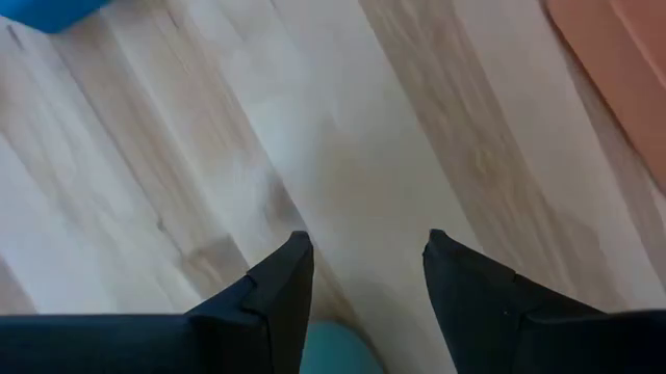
lateral correction for the blue block at pixel (49, 16): left
vertical error from the tool axis to the blue block at pixel (49, 16), wrist view: up 8.2 cm
depth reading for the blue block at pixel (49, 16): 17.4 cm
